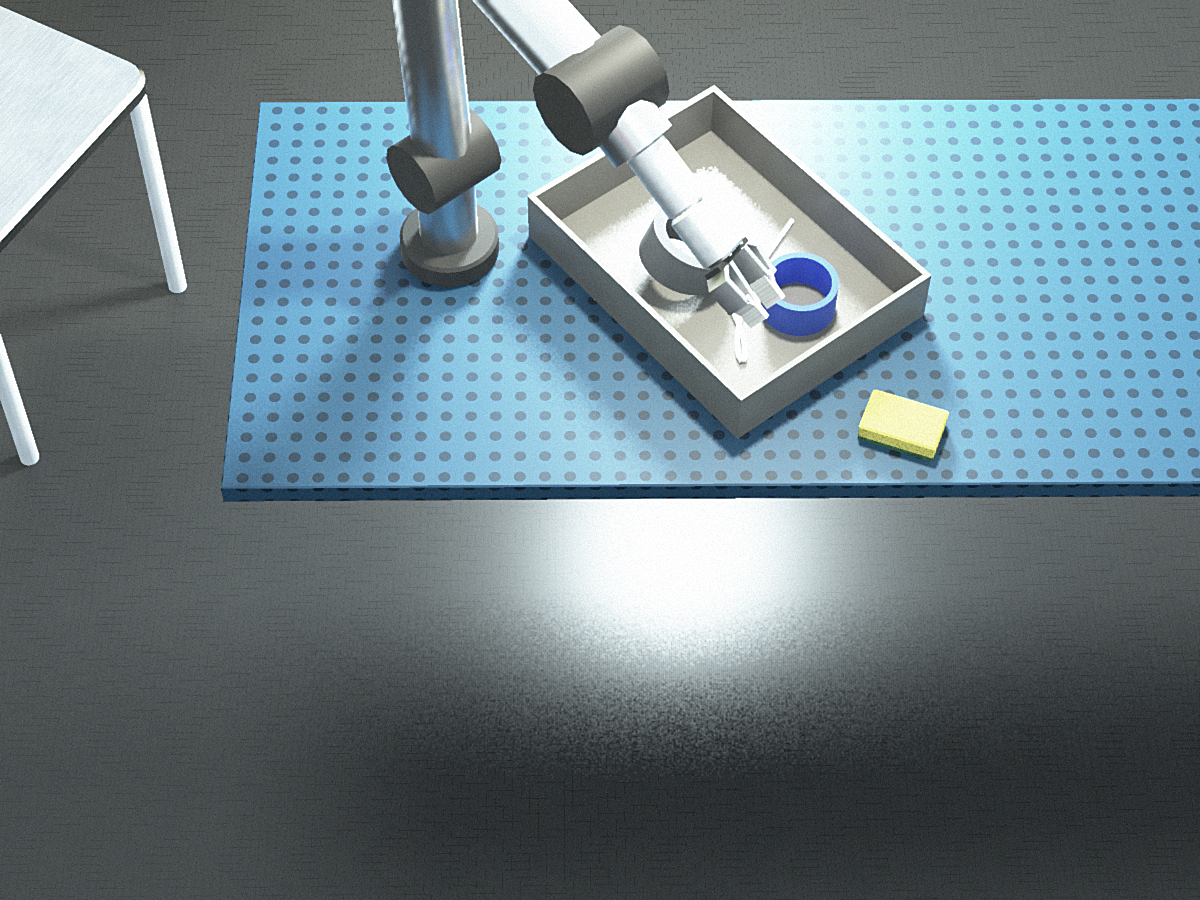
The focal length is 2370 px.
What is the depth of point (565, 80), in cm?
231.9
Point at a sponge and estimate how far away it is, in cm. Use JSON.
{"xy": [902, 425], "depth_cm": 276.4}
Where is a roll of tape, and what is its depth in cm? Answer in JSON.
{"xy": [809, 275], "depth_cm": 290.3}
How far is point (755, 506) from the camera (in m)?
3.491
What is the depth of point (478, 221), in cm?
293.1
